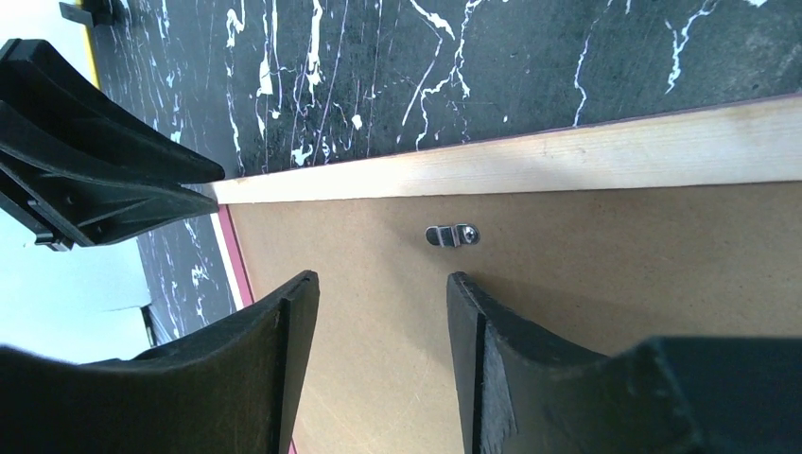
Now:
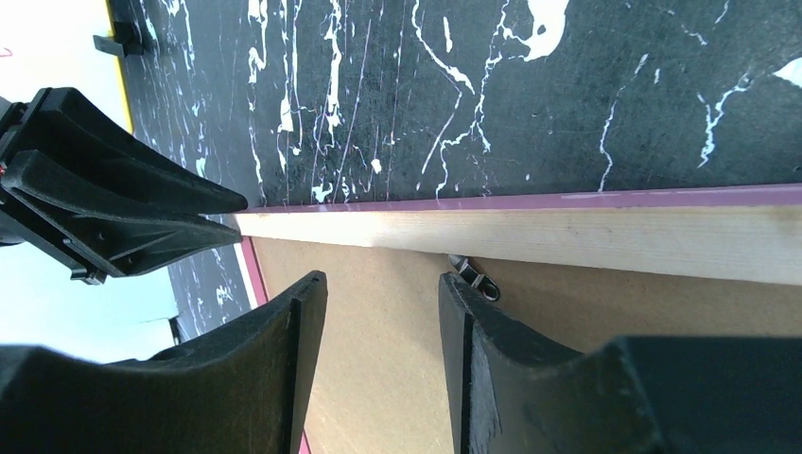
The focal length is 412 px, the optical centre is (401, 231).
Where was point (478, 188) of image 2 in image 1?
[457, 135]
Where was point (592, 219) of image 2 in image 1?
[567, 141]
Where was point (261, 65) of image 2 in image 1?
[239, 27]
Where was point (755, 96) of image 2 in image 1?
[717, 19]
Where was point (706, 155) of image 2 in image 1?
[672, 81]
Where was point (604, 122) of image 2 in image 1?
[579, 57]
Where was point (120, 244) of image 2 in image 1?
[90, 210]
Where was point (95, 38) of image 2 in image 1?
[62, 5]
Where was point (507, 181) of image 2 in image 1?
[486, 124]
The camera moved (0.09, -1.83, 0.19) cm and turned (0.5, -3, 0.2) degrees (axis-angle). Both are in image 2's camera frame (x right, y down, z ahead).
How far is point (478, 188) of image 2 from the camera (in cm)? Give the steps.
In image 1: (457, 135)
Lens distortion: small
Without the rotation = (457, 135) rotated by (-0.5, 3, -0.2) degrees = (479, 138)
Parallax in y = 138 − 188 = -50 px
Pixels from centre = 138 − 231 = -93 px
Depth = (focal length × move down − pixels from centre × move ahead) / parallax = (412 × (-1.83) − (-93) × 0.19) / (-50) = (-753.96 − (-17.67)) / (-50) = -736.29 / (-50) = 14.7 cm
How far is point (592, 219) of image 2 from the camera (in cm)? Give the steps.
In image 1: (567, 141)
Lens distortion: small
Without the rotation = (567, 141) rotated by (-0.5, 3, -0.2) degrees = (592, 142)
Parallax in y = 142 − 219 = -77 px
Pixels from centre = 142 − 231 = -89 px
Depth = (focal length × move down − pixels from centre × move ahead) / parallax = (412 × (-1.83) − (-89) × 0.19) / (-77) = (-753.96 − (-16.91)) / (-77) = -737.05 / (-77) = 9.6 cm
